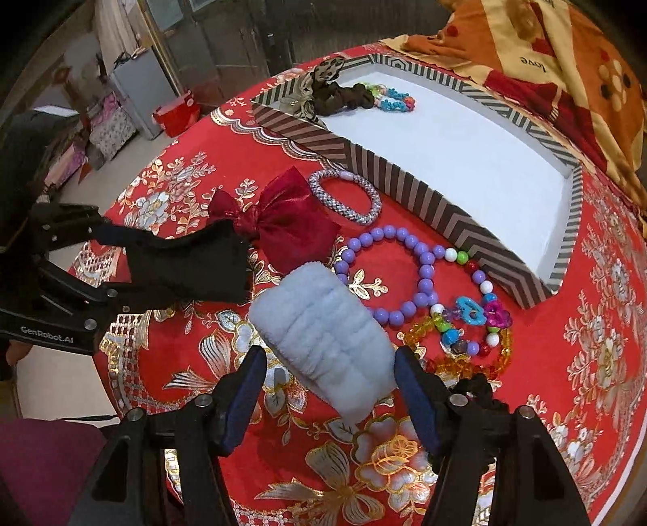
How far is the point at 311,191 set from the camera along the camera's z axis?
0.543 feet

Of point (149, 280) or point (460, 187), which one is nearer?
point (149, 280)

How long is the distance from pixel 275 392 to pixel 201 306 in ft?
0.269

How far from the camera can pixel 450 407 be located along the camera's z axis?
6.9 centimetres

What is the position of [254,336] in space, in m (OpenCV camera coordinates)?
(-0.046, 0.032, 0.154)

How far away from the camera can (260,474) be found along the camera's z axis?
0.121m

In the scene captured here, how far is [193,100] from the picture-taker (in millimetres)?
1575

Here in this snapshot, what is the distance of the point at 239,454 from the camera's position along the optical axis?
0.127m

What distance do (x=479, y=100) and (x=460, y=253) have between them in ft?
0.794

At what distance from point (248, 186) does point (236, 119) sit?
14.2 centimetres

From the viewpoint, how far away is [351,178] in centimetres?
18.5

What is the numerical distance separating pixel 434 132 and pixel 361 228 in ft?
0.498

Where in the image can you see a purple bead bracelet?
[388,271]

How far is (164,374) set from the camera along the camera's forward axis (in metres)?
0.150

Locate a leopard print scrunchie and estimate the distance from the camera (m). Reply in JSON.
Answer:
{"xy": [319, 80], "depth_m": 0.212}

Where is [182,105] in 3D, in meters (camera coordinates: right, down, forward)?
(-1.272, -1.610, 1.492)

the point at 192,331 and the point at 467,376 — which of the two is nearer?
the point at 467,376

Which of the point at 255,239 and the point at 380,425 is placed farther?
the point at 255,239

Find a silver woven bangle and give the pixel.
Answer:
(343, 196)

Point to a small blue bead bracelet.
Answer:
(394, 98)

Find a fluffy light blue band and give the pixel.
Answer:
[323,327]

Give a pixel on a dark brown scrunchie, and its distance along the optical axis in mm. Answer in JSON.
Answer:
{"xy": [343, 98], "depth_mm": 216}

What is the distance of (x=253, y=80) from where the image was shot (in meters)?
0.964
